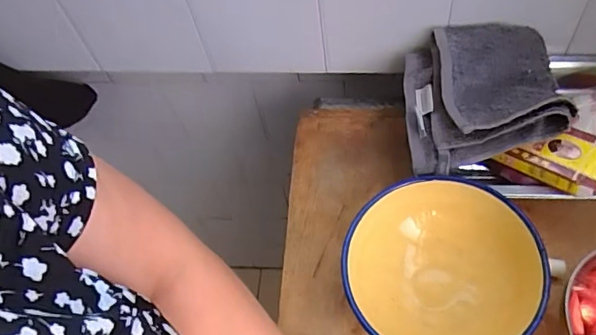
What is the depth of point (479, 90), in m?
0.502
